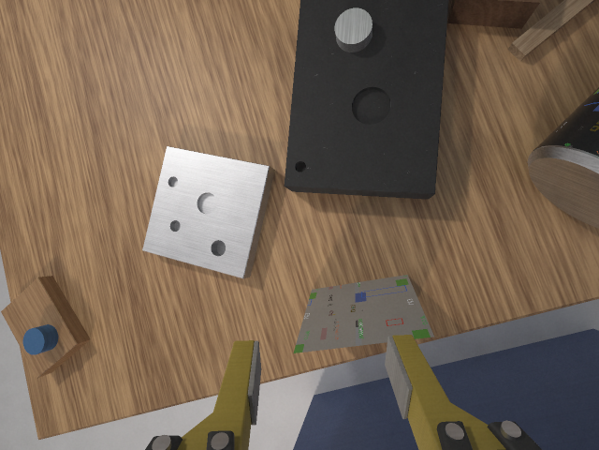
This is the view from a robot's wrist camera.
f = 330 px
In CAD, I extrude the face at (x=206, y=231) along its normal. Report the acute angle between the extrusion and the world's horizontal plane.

Approximately 90°.

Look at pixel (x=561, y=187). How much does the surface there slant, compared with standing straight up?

Approximately 0°.

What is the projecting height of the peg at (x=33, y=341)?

Approximately 0.012 meters.

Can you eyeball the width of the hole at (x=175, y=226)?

Approximately 0.009 meters.

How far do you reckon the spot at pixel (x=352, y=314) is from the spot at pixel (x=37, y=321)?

Approximately 0.261 meters.

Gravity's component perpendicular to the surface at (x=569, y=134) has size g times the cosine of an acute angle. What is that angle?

Approximately 62°.

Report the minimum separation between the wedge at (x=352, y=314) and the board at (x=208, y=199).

Approximately 0.048 meters.

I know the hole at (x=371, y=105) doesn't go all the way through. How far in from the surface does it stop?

Approximately 0.004 meters.

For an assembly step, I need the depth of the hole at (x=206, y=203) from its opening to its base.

Approximately 0.004 meters.

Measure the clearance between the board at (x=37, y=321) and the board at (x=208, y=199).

Approximately 0.091 meters.

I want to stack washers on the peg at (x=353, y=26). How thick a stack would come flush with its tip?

Approximately 0.009 meters.

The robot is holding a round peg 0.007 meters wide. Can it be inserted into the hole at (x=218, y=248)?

Yes.

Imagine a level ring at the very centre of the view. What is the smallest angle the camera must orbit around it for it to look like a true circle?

Approximately 13°.

